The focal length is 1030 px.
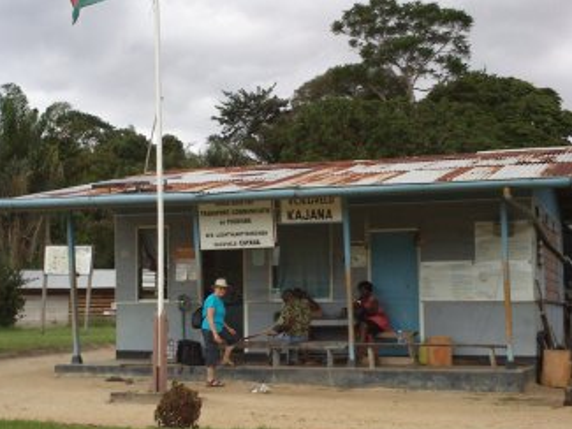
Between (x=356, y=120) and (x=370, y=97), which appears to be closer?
(x=356, y=120)

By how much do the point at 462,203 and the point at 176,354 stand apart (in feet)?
16.2

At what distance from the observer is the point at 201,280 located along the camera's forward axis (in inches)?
654

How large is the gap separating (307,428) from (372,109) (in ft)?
104

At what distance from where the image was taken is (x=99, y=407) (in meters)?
11.9

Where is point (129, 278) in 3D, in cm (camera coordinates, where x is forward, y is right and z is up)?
(1762, -270, -111)

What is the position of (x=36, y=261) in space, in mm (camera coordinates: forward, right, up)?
(42664, -10512, -1963)

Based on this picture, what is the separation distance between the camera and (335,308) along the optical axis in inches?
646

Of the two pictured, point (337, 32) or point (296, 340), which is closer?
point (296, 340)

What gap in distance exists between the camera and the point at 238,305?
17.1 meters

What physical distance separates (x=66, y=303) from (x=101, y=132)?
16383 millimetres

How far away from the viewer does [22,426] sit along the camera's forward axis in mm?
9349

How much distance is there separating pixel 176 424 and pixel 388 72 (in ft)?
137

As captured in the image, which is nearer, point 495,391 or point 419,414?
point 419,414

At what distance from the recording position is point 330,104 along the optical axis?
4127 cm

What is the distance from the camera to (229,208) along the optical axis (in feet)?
51.5

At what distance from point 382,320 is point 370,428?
5.47 metres

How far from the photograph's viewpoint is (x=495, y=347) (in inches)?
574

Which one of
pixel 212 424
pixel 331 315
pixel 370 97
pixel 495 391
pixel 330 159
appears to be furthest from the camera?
pixel 370 97

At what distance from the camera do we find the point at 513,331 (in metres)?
15.5

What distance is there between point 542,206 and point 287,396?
6.28 meters

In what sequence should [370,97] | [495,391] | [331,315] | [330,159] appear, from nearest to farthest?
1. [495,391]
2. [331,315]
3. [330,159]
4. [370,97]

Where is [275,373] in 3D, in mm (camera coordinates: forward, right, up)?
(15008, -156, -2320)
